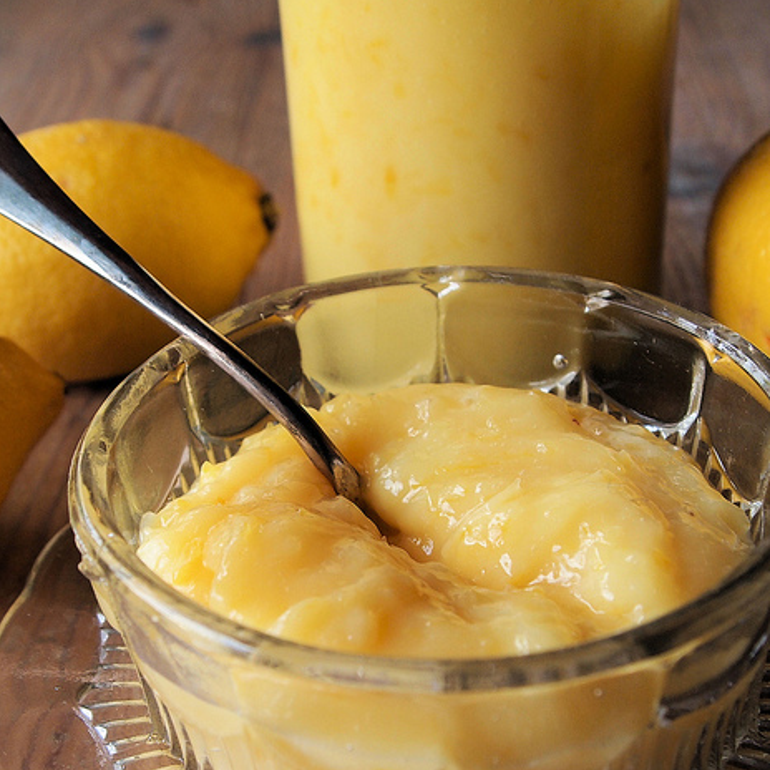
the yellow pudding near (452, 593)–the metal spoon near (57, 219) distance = 9.4 centimetres
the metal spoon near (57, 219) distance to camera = 30.9 centimetres
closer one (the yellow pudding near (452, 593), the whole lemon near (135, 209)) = The yellow pudding
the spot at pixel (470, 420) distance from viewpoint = 29.6 centimetres
